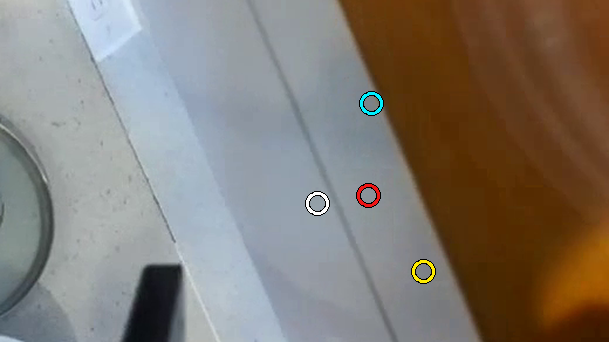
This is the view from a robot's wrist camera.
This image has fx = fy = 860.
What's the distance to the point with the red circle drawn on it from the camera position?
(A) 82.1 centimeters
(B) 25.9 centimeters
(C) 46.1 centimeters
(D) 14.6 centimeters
D
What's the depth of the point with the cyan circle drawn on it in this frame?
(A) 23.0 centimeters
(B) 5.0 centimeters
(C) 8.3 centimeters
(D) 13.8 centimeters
D
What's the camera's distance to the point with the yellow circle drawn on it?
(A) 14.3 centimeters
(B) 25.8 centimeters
A
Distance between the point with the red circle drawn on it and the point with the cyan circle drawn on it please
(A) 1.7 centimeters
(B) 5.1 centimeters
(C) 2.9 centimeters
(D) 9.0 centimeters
A
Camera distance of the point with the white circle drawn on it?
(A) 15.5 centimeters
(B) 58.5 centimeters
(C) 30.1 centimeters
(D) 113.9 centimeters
A
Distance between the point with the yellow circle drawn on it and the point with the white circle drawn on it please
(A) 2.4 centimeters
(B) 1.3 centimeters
A
